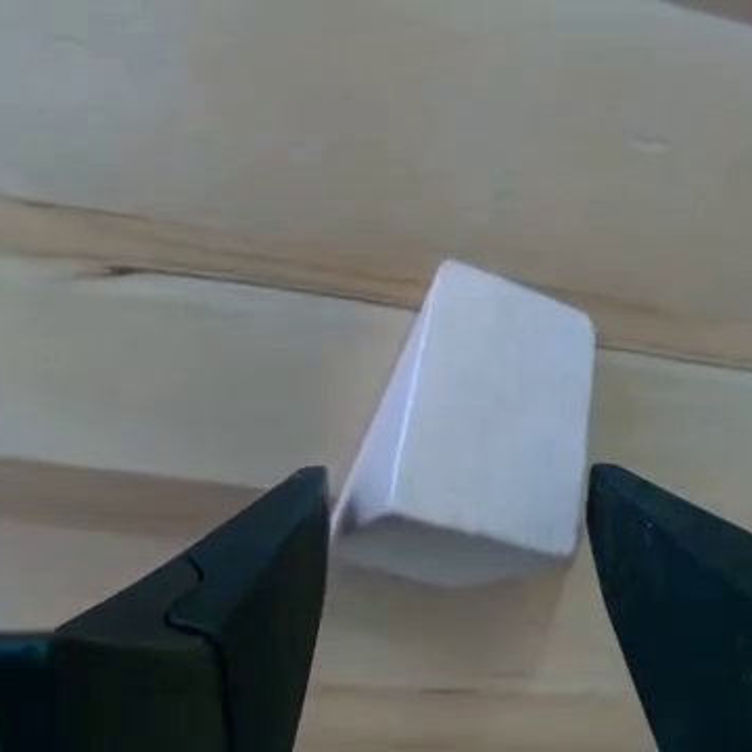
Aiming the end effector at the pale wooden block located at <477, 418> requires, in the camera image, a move up.
